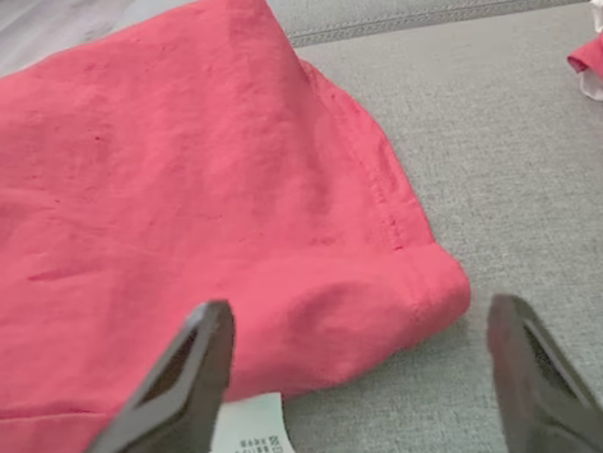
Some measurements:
**Question:** Looking at this photo, what's the depth of the spot at <476, 13>, in inches? Roughly is fine. Number only.
**Answer:** 24

**Question:** Could you estimate how far the spot at <403, 292> is from the camera, in inches? Roughly is fine. Number only.
**Answer:** 7

**Question:** Can you tell how far the spot at <476, 423> is from the camera, in inches? Roughly is fine. Number only.
**Answer:** 7

**Question:** Which one is closer to the lens, the spot at <60, 304> or the spot at <41, 29>, in this image?
**Answer:** spot at <60, 304>

